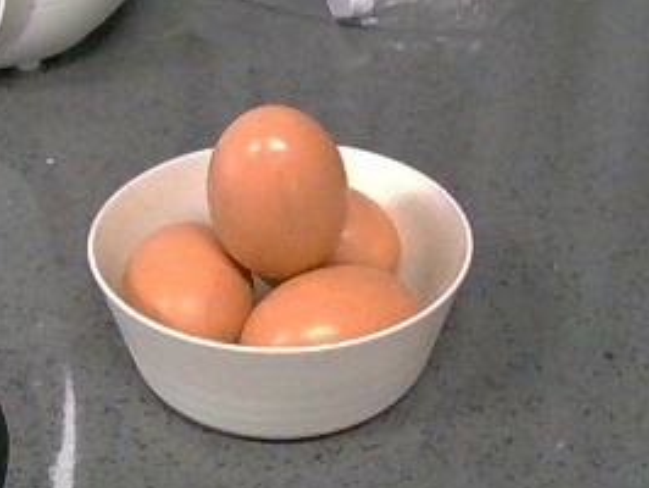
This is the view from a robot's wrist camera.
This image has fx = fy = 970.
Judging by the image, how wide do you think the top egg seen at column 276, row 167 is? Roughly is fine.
43mm
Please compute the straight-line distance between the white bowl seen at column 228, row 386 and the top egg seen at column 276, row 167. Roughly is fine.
65mm
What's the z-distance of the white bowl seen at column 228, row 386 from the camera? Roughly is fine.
275mm
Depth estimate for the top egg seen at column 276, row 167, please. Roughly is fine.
287mm
